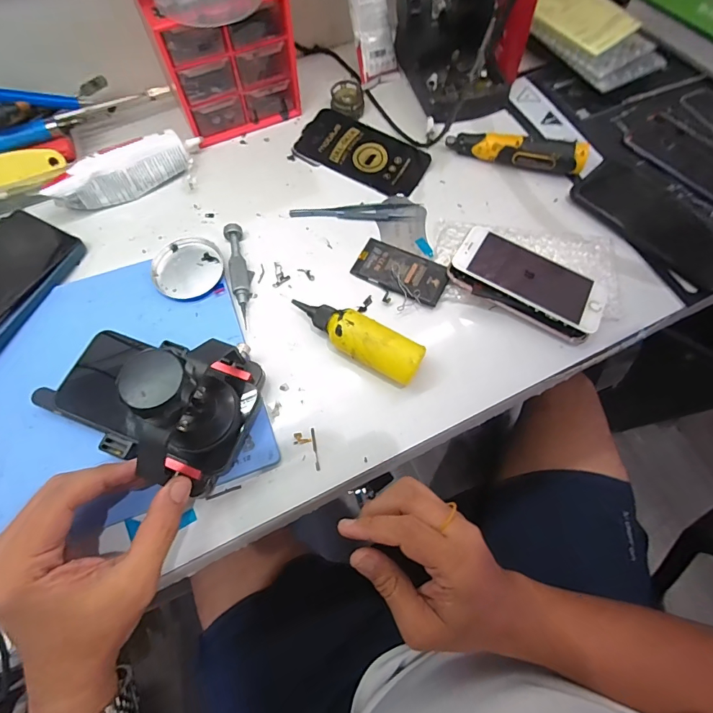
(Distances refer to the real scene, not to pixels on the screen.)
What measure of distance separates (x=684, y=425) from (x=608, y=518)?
89.9 centimetres

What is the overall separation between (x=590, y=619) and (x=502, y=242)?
0.319 m

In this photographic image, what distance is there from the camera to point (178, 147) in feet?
1.342

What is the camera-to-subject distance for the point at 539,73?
499mm

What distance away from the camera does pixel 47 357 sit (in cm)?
34.2

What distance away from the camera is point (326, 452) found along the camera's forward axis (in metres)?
0.328

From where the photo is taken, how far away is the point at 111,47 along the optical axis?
1.375ft

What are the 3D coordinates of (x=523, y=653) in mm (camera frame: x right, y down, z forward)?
(118, 209, 288)

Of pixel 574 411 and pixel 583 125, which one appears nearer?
pixel 583 125

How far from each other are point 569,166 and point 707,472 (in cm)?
111.3

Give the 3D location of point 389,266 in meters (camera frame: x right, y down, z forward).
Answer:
(0.032, -0.085, 0.385)

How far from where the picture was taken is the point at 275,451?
1.065 feet

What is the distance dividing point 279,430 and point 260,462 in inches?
1.19

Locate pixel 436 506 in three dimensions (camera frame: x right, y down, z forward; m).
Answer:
(0.057, 0.107, 0.291)

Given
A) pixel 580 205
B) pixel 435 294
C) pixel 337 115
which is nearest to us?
pixel 435 294

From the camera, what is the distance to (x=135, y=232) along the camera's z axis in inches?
16.02

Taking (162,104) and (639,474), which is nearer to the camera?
(162,104)

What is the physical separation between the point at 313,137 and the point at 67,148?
247 millimetres

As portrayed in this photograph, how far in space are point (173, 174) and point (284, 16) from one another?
183 mm

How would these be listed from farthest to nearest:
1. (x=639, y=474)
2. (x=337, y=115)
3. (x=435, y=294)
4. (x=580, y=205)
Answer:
(x=639, y=474) > (x=337, y=115) > (x=580, y=205) > (x=435, y=294)

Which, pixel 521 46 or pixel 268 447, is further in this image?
pixel 521 46

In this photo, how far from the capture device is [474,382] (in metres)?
0.370

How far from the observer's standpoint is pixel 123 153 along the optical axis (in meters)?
0.394
